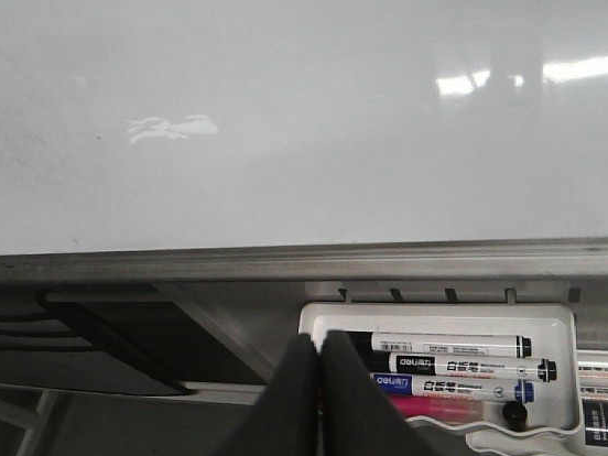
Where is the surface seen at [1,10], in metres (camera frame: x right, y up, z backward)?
(-0.170, 0.123, -0.311)

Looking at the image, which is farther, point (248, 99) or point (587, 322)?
point (587, 322)

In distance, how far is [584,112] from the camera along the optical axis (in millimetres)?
224

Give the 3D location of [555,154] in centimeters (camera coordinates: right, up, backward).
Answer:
(10.9, 3.2, -23.2)

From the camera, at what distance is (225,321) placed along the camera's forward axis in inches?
20.65

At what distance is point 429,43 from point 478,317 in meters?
0.232

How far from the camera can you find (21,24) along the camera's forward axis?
1.015 feet

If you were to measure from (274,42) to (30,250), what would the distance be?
22.0 centimetres

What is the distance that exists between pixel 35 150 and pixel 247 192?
14.1cm

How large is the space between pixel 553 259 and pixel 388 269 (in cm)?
7.7

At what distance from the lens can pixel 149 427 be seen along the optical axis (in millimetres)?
1289

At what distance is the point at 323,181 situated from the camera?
0.903 ft

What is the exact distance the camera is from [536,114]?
0.230 meters

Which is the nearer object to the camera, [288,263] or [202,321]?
[288,263]

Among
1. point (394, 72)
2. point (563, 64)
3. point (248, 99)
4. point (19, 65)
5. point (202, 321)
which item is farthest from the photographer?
point (202, 321)

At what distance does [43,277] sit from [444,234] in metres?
0.259

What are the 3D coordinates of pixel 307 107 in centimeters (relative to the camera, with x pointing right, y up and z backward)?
(0.2, 5.9, -26.6)

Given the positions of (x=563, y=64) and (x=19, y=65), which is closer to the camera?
(x=563, y=64)

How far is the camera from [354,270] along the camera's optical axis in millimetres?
281

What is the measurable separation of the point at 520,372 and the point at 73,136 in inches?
13.13

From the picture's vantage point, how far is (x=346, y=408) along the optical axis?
83mm

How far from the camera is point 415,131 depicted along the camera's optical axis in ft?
0.822

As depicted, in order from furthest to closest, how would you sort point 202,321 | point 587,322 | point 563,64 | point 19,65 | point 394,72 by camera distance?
point 202,321
point 587,322
point 19,65
point 394,72
point 563,64
